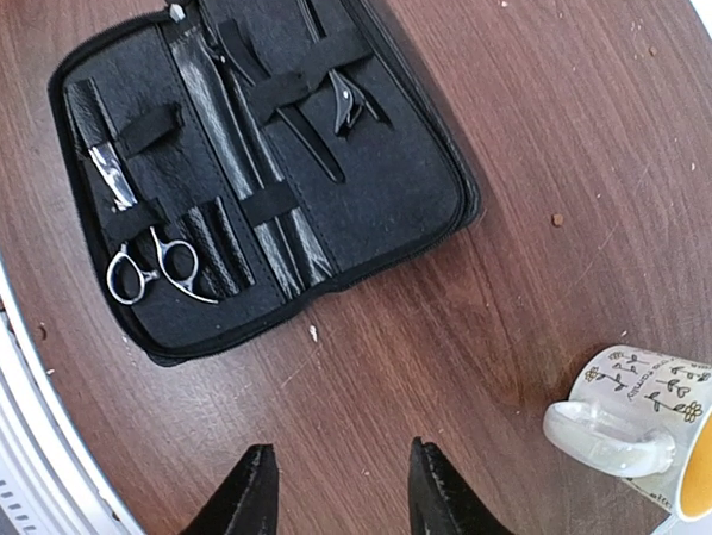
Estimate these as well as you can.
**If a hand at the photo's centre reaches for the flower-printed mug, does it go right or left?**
Right.

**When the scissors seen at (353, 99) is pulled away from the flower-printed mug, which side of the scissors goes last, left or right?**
Right.

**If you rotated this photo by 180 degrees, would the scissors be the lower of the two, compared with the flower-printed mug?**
Yes.

